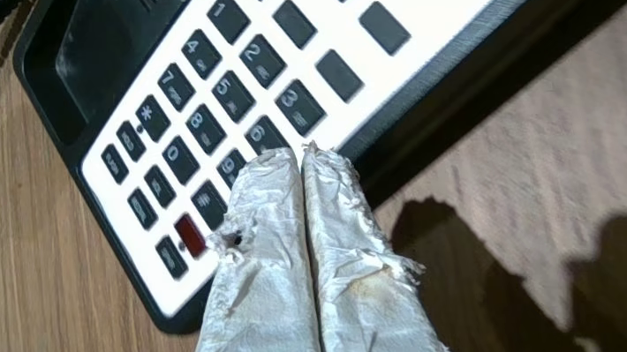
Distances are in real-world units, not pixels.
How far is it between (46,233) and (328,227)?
0.742 ft

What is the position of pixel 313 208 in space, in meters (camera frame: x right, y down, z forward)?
(0.000, 0.006, 0.105)

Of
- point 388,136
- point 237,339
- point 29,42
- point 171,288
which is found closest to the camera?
point 237,339

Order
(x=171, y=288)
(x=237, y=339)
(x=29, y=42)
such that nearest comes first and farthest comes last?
(x=237, y=339), (x=171, y=288), (x=29, y=42)

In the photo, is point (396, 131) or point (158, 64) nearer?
point (396, 131)

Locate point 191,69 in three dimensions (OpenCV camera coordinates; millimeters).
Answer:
(-43, -37, 195)

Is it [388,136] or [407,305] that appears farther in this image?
[388,136]

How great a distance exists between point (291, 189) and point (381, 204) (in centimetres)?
10.1

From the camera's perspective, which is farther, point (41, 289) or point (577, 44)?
point (41, 289)

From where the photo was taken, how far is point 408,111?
159 mm

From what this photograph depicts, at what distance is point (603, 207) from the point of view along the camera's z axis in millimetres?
175

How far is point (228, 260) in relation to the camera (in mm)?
91

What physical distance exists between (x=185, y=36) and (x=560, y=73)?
12.1 cm

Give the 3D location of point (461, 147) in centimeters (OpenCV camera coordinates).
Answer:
(4.8, -0.9, 19.4)

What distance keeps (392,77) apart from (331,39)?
2.2cm

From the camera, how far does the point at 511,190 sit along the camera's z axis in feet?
0.610

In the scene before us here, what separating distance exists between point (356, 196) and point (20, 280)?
0.246 meters

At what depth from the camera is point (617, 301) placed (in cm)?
17.2

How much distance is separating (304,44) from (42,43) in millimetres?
140

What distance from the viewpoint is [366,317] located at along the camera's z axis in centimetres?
8.4

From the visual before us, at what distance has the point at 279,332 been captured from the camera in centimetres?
8.0

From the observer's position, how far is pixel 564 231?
0.178 meters

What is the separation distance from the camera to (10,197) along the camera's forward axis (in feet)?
0.953
